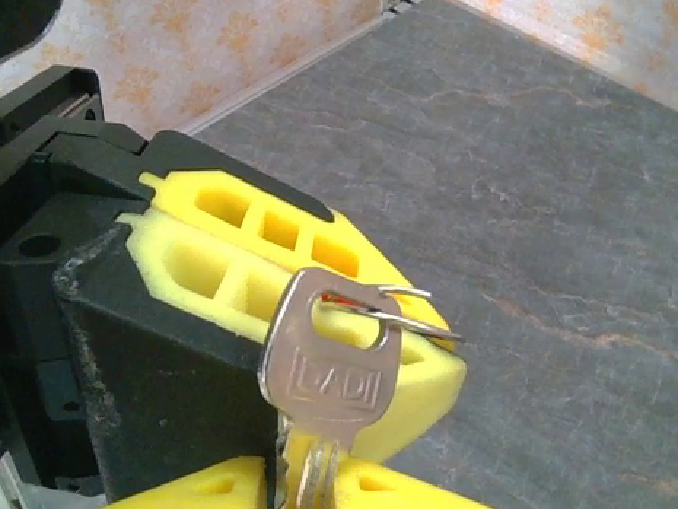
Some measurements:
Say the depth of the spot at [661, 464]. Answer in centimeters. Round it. About 40 cm
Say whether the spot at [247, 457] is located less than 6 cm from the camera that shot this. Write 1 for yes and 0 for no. 0
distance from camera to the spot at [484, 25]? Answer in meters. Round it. About 0.73 m
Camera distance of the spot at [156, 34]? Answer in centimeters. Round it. About 63 cm
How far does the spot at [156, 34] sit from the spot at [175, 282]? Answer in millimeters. About 619 mm
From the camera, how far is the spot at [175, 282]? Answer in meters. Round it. About 0.09 m
